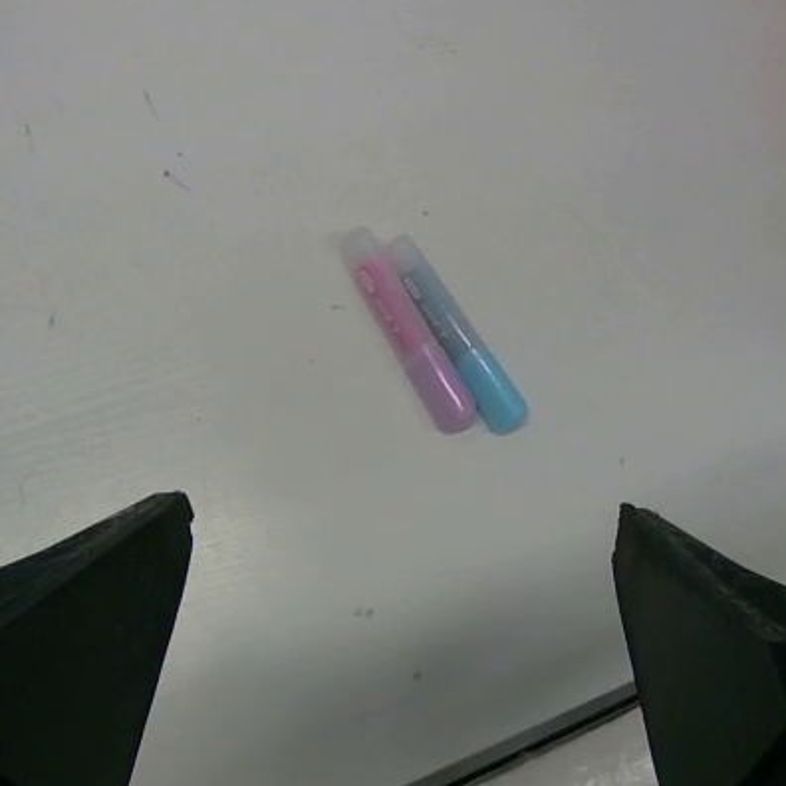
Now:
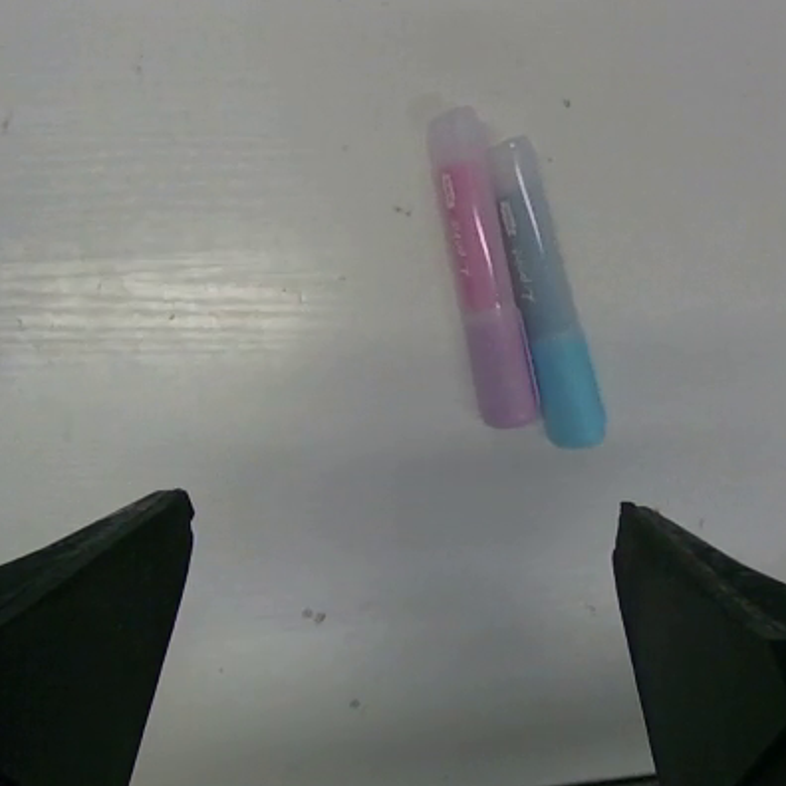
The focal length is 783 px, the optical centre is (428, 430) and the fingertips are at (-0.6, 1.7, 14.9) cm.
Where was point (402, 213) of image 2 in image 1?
[338, 308]
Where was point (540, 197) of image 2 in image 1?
[429, 269]
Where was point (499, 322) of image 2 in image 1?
[429, 356]
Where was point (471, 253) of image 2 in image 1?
[395, 315]
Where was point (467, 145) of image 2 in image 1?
[370, 249]
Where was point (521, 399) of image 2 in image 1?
[462, 406]
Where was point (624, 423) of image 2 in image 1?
[538, 407]
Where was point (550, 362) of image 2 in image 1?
[473, 373]
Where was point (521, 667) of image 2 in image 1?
[532, 611]
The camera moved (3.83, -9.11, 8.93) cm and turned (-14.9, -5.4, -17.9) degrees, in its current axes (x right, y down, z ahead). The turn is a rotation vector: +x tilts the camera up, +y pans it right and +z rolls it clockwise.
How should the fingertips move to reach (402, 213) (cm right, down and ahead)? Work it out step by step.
Match in image 1: (338, 308)
Lens distortion: small
With the camera's turn undone = (338, 308) rotated by (14.9, 5.4, 17.9) degrees = (486, 77)
Disparity in y = 77 − 213 = -136 px
Pixels from centre = 77 − 430 = -353 px
Depth = (focal length × move down − pixels from centre × move ahead) / disparity = (783 × (-9.11) − (-353) × 8.93) / (-136) = (-7133.13 − (-3152.29)) / (-136) = -3980.84 / (-136) = 29.3 cm
Right of the camera = (x − centre x) × depth / focal length = (402 − 428) × 29.3 / 783 = -1.0 cm
Down from the camera = (y − centre y) × depth / focal length = (213 − 430) × 29.3 / 783 = -8.1 cm
From the fingertips = (right, down, depth) − fingertips = (-1.0, -8.1, 29.3) − (-0.6, 1.7, 14.9) = (-0.4, -9.8, 14.4) cm
Between the fingers? no
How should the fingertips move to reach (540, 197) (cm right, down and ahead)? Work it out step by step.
Match in image 1: (429, 269)
Lens distortion: small
With the camera's turn undone = (429, 269) rotated by (14.9, 5.4, 17.9) degrees = (594, 62)
Disparity in y = 62 − 197 = -135 px
Pixels from centre = 62 − 430 = -368 px
Depth = (focal length × move down − pixels from centre × move ahead) / disparity = (783 × (-9.11) − (-368) × 8.93) / (-135) = (-7133.13 − (-3286.24)) / (-135) = -3846.89 / (-135) = 28.5 cm
Right of the camera = (x − centre x) × depth / focal length = (540 − 428) × 28.5 / 783 = 4.1 cm
Down from the camera = (y − centre y) × depth / focal length = (197 − 430) × 28.5 / 783 = -8.5 cm
From the fingertips = (right, down, depth) − fingertips = (4.1, -8.5, 28.5) − (-0.6, 1.7, 14.9) = (4.7, -10.2, 13.6) cm
Between the fingers? no
